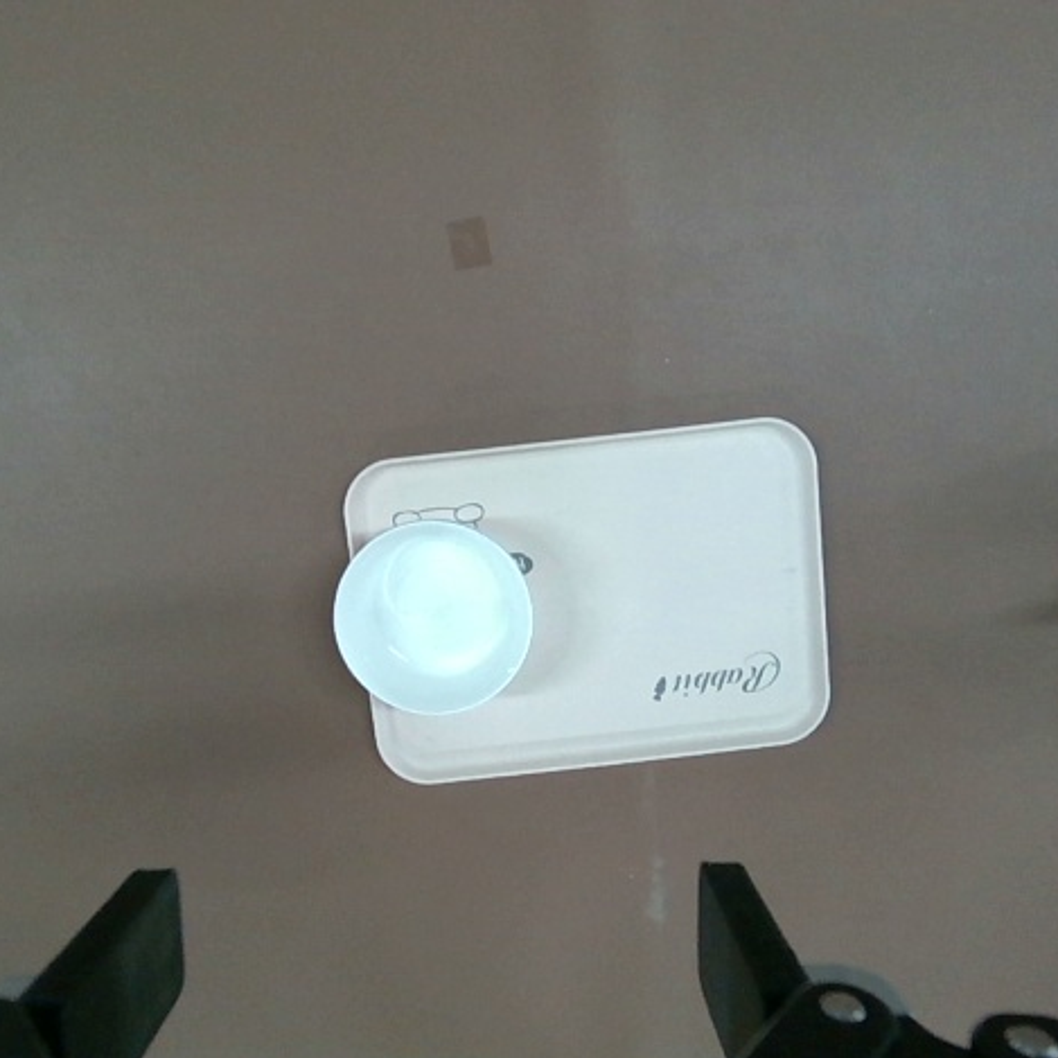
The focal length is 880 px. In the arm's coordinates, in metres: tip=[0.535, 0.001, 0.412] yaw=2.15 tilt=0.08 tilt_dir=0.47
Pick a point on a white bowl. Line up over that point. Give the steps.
White bowl: at (434, 603)
Spot straight below the gripper: (487, 552)
Offset right in the picture: about -0.036 m
Offset up in the picture: about -0.037 m
Picture right, in the arm's axes = (cos(yaw), sin(yaw)) = (cos(2.15), sin(2.15)) = (-0.547, 0.837)
Picture up, in the arm's axes = (-sin(yaw), cos(yaw)) = (-0.837, -0.547)
Move = offset right * picture right + offset up * picture up = -0.036 * (-0.547, 0.837) + (-0.037) * (-0.837, -0.547) = (0.051, -0.010) m
Target = tip + move = (0.535, 0.001) + (0.051, -0.010) = (0.586, -0.009) m
Distance to move = sqrt(0.051^2 + (-0.010)^2) = 0.052 m
Already lined up (within 0.02 m)? 0.052 >= 0.02, so no
